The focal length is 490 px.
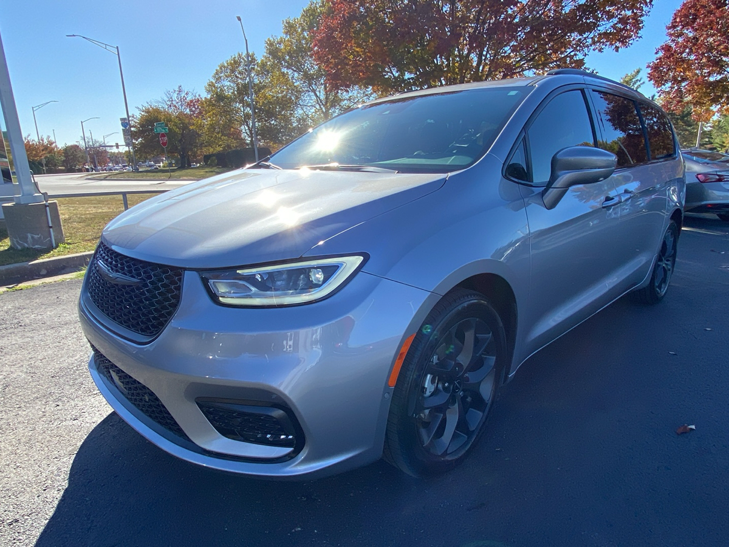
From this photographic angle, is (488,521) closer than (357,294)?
No

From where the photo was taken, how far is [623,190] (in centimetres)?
317

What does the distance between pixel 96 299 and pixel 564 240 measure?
2.25 m

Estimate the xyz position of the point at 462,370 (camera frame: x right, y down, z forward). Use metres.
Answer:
(0.43, 0.43, 2.19)

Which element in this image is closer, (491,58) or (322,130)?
(322,130)

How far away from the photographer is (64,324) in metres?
4.10

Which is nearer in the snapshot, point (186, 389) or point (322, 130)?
point (186, 389)

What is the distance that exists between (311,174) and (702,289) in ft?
14.9

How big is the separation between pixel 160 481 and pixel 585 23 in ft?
42.6

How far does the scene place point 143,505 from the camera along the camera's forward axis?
80.1 inches

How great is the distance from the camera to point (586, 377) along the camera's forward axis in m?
3.10

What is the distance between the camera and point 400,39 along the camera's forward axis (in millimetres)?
11388

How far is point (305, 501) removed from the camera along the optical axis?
2.06 meters

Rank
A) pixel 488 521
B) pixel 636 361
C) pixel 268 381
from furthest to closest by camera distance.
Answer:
pixel 636 361 → pixel 488 521 → pixel 268 381

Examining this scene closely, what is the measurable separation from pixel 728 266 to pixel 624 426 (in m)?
4.73

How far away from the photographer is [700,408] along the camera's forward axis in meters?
2.75

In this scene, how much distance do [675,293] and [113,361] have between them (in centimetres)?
505

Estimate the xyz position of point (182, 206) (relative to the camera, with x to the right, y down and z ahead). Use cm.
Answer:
(-83, -31, 226)

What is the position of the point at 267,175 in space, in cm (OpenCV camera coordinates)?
(-54, -55, 276)

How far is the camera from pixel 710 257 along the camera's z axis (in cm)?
660

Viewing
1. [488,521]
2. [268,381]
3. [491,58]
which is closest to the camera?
[268,381]

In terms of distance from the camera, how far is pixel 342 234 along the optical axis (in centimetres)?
173

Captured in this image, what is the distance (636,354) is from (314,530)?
2.63m
